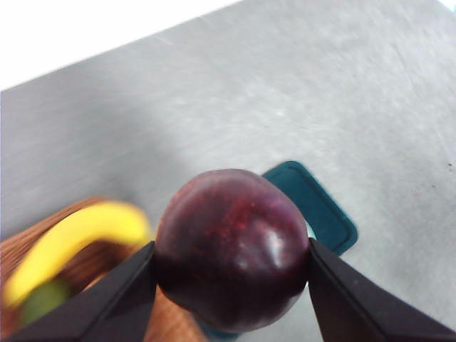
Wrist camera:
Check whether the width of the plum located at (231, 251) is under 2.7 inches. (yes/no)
Yes.
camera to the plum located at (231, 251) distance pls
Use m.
Maybe 0.098 metres.
